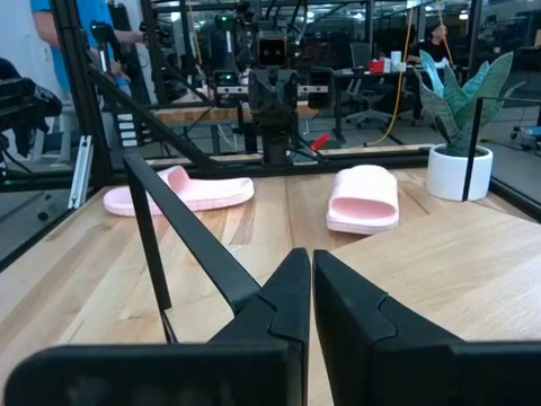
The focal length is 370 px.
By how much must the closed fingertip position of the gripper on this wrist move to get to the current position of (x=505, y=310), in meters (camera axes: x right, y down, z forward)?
(0.169, 0.066, 0.170)

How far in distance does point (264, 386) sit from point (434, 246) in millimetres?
389

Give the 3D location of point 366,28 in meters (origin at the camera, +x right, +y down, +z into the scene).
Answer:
(1.162, -2.096, 4.357)

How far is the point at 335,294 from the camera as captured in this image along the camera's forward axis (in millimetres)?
82

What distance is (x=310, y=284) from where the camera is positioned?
84 millimetres

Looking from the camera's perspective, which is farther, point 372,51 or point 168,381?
point 372,51

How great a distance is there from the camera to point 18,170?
2.648 ft

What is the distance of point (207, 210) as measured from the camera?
620mm

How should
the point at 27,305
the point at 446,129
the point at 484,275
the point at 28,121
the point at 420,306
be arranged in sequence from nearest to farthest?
the point at 420,306, the point at 484,275, the point at 27,305, the point at 446,129, the point at 28,121

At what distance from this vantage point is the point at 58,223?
1.994 feet

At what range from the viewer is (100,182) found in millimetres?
759

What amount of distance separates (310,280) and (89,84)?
73.8 centimetres

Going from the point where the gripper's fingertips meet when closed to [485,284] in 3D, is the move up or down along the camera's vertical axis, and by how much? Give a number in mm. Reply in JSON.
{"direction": "down", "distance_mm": 53}

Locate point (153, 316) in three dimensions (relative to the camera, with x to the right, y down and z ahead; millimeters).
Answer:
(-117, 114, 375)

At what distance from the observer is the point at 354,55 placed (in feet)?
14.64

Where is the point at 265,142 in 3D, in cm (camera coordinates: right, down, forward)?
(-1.0, -12.4, 76.0)

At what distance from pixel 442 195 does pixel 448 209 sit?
14.8 cm

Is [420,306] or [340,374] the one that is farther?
[420,306]

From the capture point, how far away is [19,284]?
0.45 metres

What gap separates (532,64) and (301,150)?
4.30 m

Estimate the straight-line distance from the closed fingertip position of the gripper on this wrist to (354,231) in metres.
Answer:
0.38

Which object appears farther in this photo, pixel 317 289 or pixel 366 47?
pixel 366 47

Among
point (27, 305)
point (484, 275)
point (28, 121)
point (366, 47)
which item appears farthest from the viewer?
point (366, 47)

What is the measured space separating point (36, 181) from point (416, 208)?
0.74 metres

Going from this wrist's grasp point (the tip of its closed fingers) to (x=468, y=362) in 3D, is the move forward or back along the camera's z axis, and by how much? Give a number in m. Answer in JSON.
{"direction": "back", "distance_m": 0.073}

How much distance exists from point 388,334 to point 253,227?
1.611 ft

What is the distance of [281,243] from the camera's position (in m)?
0.50
